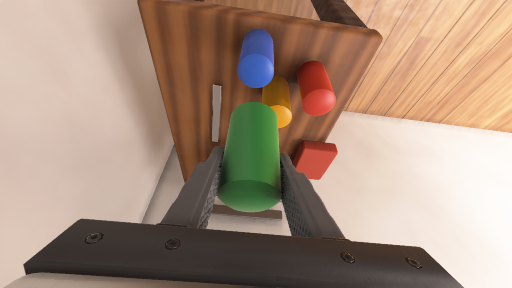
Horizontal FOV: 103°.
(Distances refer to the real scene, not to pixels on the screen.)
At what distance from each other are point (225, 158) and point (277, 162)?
44 mm

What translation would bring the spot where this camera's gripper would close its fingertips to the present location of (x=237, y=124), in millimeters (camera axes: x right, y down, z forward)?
(-11, -35, -18)

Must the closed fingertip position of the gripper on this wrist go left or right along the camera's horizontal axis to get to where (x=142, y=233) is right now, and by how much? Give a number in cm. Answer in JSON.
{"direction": "left", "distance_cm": 3.2}

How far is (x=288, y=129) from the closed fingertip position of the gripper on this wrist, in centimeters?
30.5

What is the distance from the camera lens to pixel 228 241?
70 mm

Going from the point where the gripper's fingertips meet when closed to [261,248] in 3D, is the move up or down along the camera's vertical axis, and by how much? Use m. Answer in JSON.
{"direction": "down", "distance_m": 0.018}

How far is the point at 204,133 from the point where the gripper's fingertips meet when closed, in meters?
0.338

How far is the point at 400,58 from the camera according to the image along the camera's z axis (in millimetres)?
1130

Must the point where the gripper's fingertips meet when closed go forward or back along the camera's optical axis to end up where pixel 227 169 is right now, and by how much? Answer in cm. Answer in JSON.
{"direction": "back", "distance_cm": 4.9}

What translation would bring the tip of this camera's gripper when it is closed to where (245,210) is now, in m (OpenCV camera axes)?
(-0.003, 0.040, -0.033)

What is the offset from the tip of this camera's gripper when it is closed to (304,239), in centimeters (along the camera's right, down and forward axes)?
(2.4, 1.8, -13.2)

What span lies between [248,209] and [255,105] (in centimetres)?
9.8

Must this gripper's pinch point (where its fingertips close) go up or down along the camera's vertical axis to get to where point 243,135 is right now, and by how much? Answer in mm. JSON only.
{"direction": "up", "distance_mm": 24}

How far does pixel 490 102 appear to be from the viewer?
51.77 inches

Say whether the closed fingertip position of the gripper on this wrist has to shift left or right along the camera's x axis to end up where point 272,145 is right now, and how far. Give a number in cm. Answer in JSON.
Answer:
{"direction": "right", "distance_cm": 2.0}

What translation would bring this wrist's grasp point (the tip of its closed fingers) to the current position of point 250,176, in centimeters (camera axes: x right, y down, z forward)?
(0.2, 0.6, -6.1)

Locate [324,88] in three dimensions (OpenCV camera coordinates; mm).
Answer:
(103, -83, 306)

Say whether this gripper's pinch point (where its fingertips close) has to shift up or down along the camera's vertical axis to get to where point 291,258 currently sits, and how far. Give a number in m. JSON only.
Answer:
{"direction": "down", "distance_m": 0.020}

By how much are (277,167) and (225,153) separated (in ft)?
0.152

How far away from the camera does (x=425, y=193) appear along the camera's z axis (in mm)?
1034
